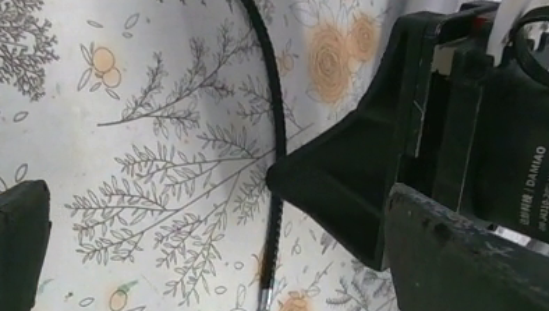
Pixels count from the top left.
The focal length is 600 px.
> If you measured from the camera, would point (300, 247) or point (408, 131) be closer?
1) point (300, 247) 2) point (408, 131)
2
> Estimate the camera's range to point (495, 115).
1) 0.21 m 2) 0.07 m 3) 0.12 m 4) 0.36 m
1
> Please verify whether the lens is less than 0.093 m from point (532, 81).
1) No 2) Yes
1
